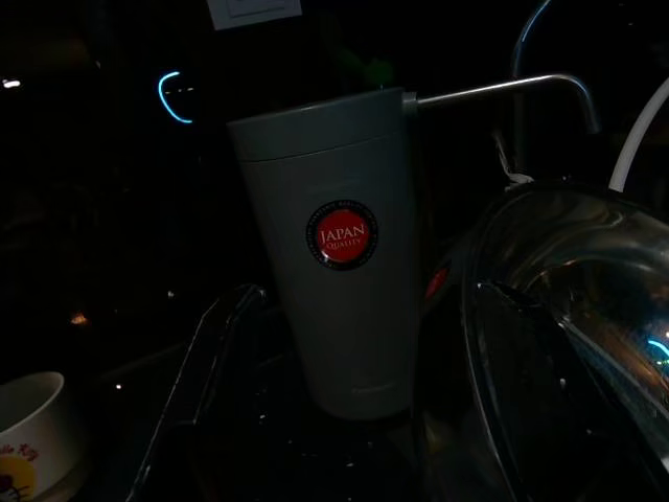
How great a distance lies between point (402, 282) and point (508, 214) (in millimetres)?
180

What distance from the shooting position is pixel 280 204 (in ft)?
0.956

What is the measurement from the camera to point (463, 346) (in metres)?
0.092

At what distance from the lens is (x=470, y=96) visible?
0.281 m

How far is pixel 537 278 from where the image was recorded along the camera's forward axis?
17.3 cm

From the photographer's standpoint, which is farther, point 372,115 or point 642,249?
point 372,115

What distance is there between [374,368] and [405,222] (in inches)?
4.50

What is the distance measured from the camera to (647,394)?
0.172 metres

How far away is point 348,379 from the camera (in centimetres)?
32.9

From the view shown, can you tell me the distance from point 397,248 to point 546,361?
234 millimetres

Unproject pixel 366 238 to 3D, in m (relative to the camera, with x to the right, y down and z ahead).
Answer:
(0.021, -0.006, 0.294)

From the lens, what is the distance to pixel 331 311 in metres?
0.310

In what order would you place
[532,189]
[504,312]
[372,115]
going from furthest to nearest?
1. [372,115]
2. [532,189]
3. [504,312]

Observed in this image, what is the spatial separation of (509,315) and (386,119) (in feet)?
0.707

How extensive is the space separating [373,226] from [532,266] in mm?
138

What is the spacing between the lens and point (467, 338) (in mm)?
92

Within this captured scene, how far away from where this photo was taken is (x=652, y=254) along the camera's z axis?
176 mm

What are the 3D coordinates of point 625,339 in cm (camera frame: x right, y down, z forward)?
(12.2, 3.9, 17.8)

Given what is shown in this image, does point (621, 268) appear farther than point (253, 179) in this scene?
No

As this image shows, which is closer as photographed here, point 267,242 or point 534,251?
point 534,251

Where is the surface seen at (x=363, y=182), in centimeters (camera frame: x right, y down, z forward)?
(1.8, -4.4, 28.5)

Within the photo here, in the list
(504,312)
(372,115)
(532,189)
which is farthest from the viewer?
(372,115)

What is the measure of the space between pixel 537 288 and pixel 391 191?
0.467 ft
